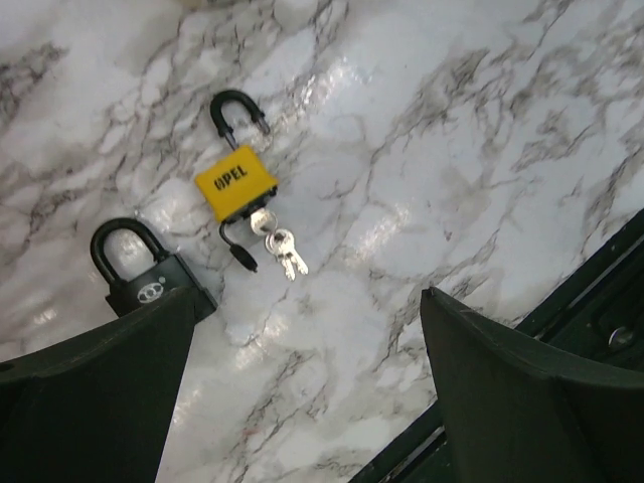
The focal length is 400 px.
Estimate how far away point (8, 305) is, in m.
0.257
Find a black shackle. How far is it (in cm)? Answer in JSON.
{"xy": [119, 223], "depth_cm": 26.2}
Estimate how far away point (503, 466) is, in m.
0.081
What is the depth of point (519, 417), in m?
0.074
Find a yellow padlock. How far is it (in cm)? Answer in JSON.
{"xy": [237, 186], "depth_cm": 25.6}
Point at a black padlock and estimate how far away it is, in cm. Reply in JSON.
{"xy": [171, 274], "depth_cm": 25.6}
